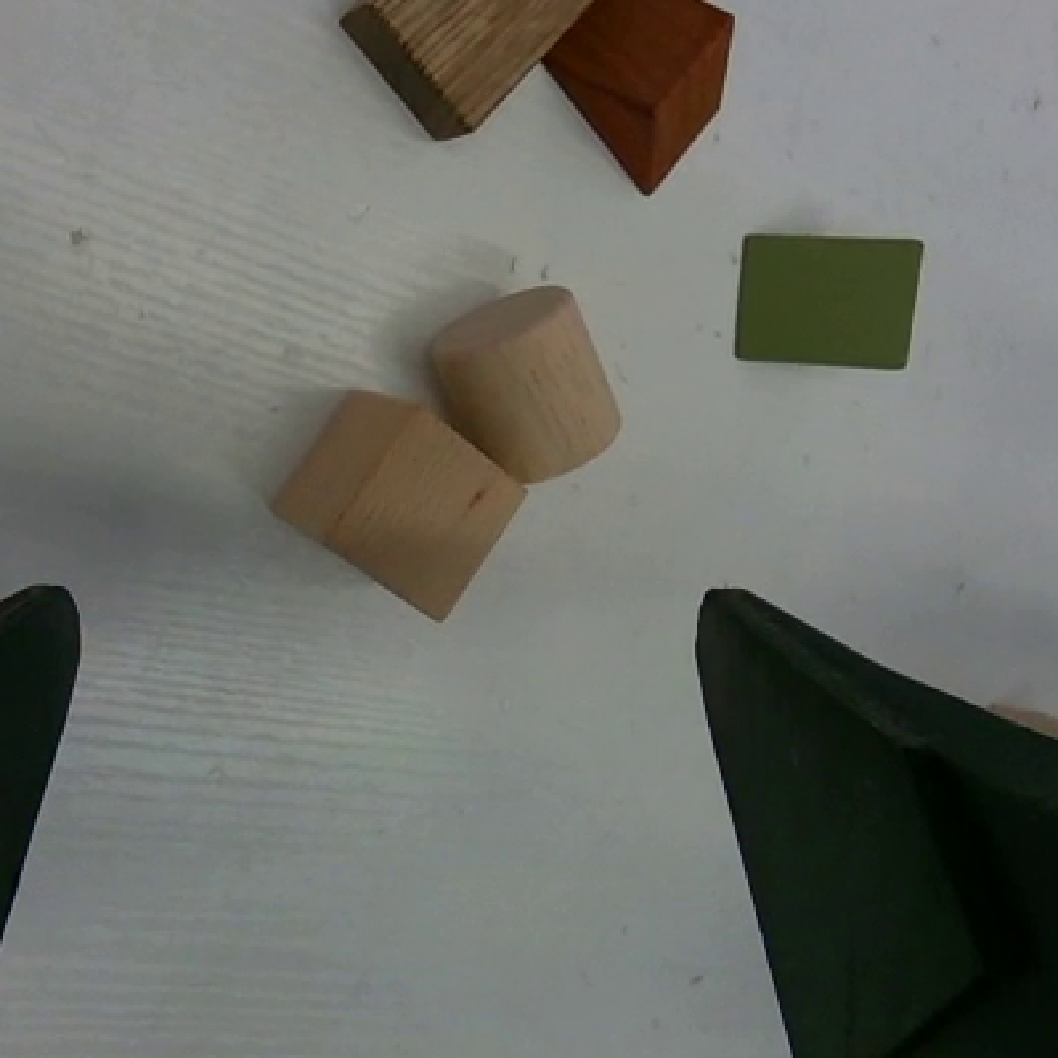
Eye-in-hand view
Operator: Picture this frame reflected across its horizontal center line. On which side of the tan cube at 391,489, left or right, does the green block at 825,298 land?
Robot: Right.
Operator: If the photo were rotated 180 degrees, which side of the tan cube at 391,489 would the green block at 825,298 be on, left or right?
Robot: Left.
